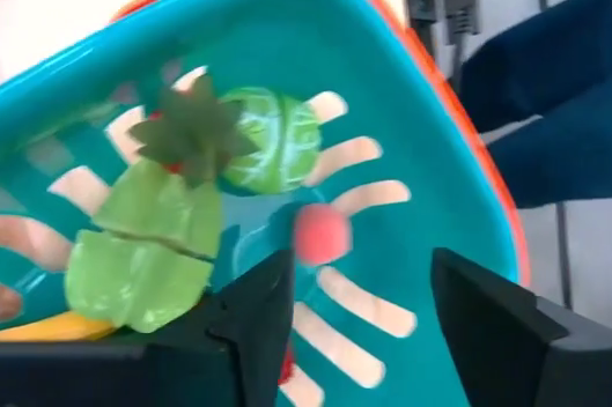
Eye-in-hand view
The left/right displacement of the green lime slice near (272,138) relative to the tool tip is 36 mm left.
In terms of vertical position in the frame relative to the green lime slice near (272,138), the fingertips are further down.
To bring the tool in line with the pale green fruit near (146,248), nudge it left.
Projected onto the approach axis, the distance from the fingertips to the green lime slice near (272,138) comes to 57 mm.
